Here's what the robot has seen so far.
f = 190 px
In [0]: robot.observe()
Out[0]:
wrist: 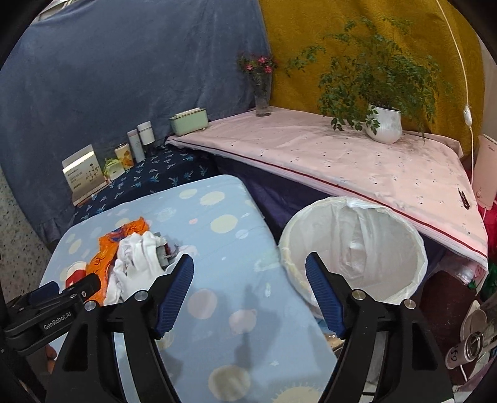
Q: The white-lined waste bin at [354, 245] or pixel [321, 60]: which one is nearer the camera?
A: white-lined waste bin at [354, 245]
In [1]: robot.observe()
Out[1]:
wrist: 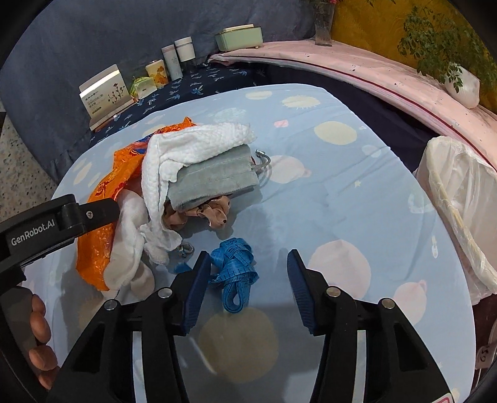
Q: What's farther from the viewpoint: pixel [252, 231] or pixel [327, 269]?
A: pixel [252, 231]
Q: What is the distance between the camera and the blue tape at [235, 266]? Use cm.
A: 11.6
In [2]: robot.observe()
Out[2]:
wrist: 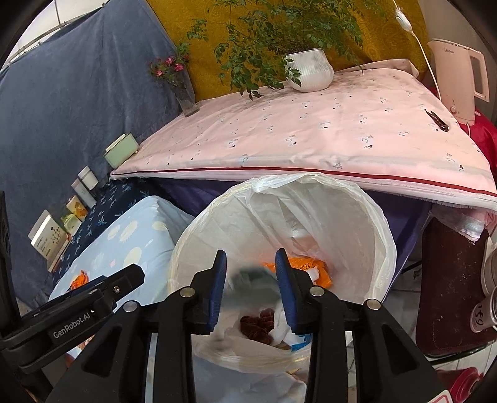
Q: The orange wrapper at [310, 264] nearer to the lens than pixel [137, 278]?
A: no
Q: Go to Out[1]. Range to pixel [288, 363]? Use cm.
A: 8.7
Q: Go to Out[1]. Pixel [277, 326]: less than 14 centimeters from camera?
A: yes
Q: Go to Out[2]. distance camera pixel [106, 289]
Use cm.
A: 9.0
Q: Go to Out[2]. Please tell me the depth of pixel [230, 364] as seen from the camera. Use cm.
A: 11.8
